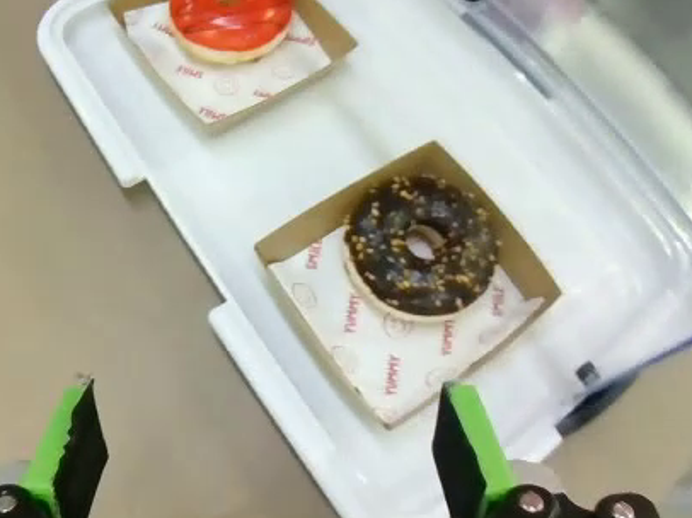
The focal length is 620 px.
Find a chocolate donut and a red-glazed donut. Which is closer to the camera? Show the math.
Chocolate donut: pixel (415, 287), depth: about 33.6 cm
Red-glazed donut: pixel (229, 5), depth: about 44.3 cm
Compare the depths: 33.6 < 44.3
Closer to the camera: chocolate donut
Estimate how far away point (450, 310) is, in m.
0.340
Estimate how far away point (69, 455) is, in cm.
10.9
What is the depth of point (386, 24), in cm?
46.8
